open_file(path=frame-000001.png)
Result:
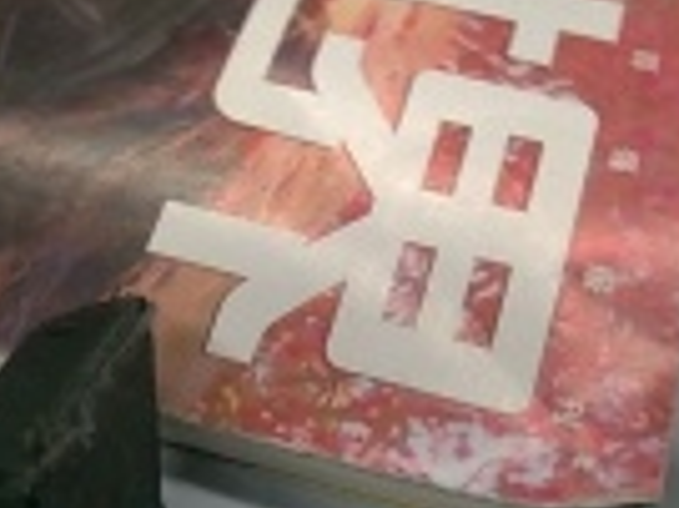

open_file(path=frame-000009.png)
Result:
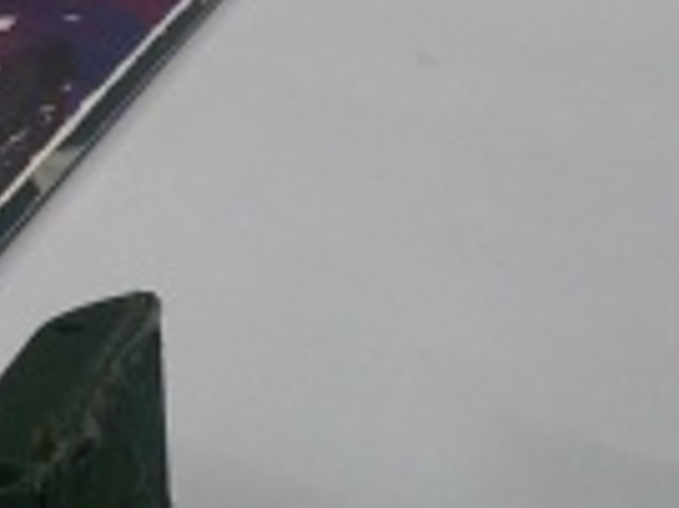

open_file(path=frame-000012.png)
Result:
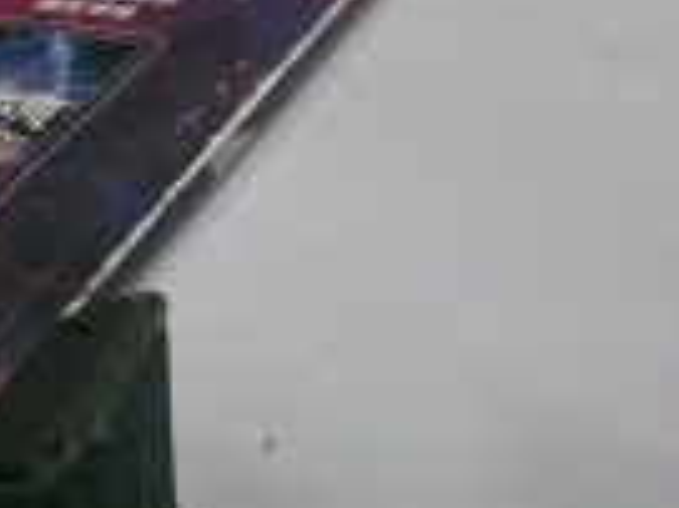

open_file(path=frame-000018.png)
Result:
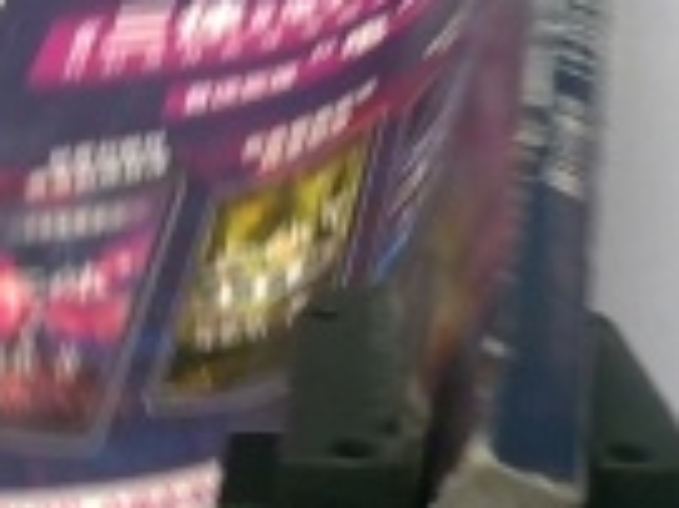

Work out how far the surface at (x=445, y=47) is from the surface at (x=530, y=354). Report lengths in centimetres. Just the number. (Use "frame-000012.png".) 8.0
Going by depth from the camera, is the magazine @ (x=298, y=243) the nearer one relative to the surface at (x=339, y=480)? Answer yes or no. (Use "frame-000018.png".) no
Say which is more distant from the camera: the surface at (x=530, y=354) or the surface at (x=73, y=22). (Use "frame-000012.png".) surface at (x=73, y=22)
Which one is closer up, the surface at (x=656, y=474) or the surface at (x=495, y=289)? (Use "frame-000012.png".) surface at (x=656, y=474)
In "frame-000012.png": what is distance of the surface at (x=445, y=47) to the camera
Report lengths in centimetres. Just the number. 21.8
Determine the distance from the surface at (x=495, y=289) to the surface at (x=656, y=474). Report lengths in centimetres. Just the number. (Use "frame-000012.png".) 4.0
